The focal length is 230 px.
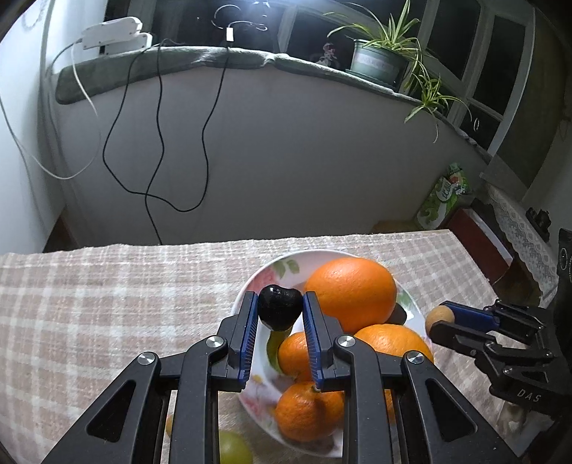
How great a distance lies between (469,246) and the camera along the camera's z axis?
0.651 m

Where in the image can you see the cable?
(155, 141)

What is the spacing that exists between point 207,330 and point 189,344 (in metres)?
0.020

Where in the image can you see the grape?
(235, 453)

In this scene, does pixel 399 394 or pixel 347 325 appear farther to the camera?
pixel 347 325

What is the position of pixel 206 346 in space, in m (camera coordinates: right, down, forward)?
(-0.029, 0.042, 0.073)

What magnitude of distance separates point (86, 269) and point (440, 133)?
2.911ft

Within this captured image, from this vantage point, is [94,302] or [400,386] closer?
[400,386]

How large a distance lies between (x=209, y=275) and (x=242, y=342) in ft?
0.449

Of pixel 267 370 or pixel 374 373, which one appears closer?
pixel 374 373

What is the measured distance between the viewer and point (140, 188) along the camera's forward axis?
40.6cm

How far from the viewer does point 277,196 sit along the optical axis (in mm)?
571

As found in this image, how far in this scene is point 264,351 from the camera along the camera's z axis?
0.491 feet

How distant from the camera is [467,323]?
0.131m

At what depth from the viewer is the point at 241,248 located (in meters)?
0.240

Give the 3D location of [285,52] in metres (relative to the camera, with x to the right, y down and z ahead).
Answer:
(0.003, -0.896, 0.886)

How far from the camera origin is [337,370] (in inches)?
2.69

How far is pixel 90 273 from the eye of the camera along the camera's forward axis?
162 millimetres

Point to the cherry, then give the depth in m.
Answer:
(279, 307), 0.110 m

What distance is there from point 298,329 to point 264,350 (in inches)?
1.47
